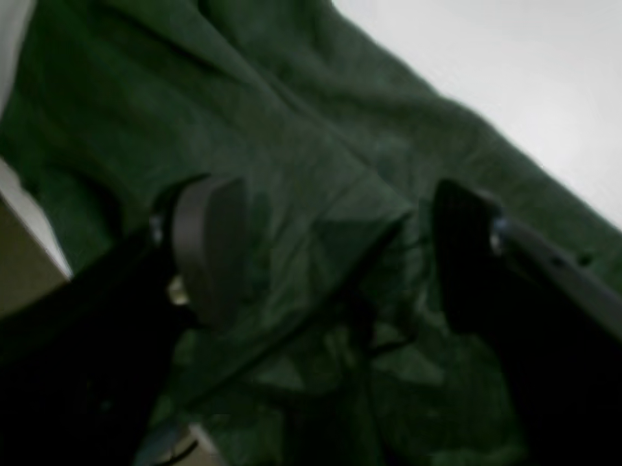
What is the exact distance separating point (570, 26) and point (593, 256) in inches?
3.27

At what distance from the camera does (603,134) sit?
119 millimetres

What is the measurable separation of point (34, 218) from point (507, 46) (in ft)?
0.869

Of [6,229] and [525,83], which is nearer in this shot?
[525,83]

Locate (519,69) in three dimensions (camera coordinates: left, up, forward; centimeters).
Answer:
(-7.8, 6.1, 12.7)

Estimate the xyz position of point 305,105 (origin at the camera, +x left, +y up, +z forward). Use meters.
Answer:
(0.002, 0.051, 0.141)

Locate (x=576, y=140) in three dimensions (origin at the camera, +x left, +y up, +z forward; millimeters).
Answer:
(-96, 34, 122)

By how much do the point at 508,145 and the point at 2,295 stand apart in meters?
2.061

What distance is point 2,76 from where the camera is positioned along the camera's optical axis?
229 millimetres

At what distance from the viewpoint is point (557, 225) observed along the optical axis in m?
0.114

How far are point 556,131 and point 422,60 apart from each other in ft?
0.188

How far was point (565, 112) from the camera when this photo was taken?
0.122 metres

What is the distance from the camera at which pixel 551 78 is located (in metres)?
0.124

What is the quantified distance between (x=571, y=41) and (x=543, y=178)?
2.01 inches

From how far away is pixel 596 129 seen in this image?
11.9 centimetres

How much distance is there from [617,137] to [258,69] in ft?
0.450

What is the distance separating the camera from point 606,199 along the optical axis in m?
0.119

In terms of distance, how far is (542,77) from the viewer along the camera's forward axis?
12.4 cm

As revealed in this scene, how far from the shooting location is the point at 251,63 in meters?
0.149

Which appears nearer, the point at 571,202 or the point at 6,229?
the point at 571,202
